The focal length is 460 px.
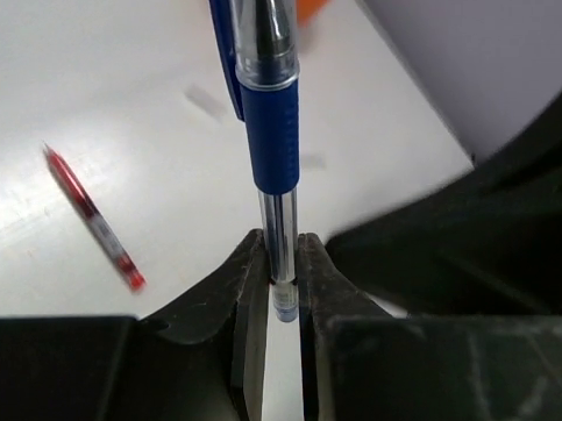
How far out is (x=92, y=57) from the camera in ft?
1.25

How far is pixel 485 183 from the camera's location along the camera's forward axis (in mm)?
153

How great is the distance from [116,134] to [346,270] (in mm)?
280

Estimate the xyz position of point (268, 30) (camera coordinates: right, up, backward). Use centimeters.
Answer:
(-0.2, 3.0, -7.6)

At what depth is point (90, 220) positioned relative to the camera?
332 mm

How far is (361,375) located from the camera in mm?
37

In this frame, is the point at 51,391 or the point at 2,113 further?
the point at 2,113

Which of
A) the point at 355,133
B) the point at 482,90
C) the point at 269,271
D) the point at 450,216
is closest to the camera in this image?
the point at 269,271

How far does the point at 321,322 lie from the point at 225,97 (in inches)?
15.60

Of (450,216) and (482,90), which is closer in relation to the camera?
(450,216)

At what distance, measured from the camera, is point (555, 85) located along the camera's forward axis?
0.61m

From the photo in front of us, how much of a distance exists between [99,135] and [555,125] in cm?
31.5

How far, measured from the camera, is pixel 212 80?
0.44 metres

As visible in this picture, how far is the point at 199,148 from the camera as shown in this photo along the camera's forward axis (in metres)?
0.41

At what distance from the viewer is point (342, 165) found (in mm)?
506

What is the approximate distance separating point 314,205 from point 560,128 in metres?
0.31

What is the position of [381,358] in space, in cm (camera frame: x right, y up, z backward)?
(0.7, -1.1, -3.3)

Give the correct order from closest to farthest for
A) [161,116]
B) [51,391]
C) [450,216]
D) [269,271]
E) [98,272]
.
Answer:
[51,391], [269,271], [450,216], [98,272], [161,116]

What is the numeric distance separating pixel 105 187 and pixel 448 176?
45.8cm

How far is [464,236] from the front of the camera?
14.3cm

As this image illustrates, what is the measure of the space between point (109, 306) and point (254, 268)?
0.24 metres

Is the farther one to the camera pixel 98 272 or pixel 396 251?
pixel 98 272

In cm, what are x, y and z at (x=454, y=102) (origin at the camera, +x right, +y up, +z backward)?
(27.8, 17.3, -71.0)
